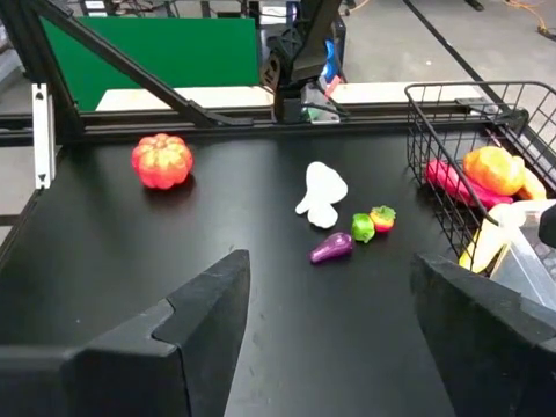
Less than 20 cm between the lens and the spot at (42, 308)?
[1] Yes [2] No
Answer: 2
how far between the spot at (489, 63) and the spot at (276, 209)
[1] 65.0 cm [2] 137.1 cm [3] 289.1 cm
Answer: 3
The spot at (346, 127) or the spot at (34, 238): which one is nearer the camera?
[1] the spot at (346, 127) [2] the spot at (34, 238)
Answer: 2
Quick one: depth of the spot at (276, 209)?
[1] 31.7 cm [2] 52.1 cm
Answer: 2
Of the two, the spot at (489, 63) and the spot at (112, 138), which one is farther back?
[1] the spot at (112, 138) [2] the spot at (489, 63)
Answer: 2
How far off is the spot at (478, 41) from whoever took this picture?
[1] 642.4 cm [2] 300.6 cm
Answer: 2
